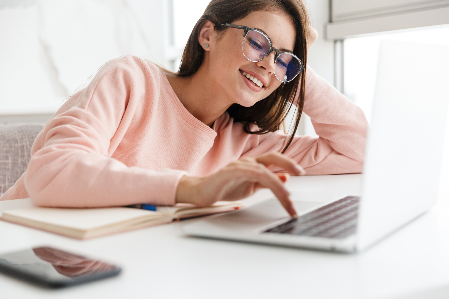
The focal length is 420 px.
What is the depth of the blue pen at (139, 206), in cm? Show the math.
Edges: (126, 206), (156, 210)
True size across the line of sight ~ 4.9 cm
Apparent size = sqrt((156 - 126)**2 + (210 - 206)**2) = 30 px
Distance from the camera = focal length * true size / apparent size = 420 * 4.9 / 30 = 68.6 cm
